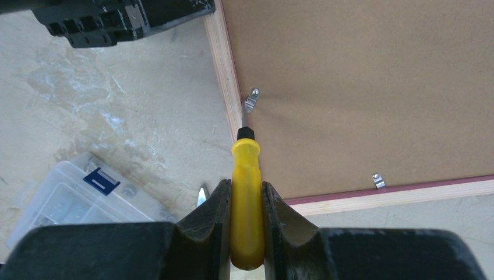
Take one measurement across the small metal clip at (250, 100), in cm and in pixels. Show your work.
True size ≈ 2.3 cm
Edges: (246, 111), (257, 88)
Size in the image = sqrt((257 - 246)^2 + (111 - 88)^2) = 25 px
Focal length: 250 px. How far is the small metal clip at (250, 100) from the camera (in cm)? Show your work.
Distance from the camera = focal length * true size / size in the image = 250 * 2.3 / 25 = 23.0 cm
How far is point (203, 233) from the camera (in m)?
0.073
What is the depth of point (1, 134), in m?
0.270
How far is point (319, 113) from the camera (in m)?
0.227
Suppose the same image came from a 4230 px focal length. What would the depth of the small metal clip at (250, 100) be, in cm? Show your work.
Distance from the camera = focal length * true size / size in the image = 4230 * 2.3 / 25 = 389.2 cm
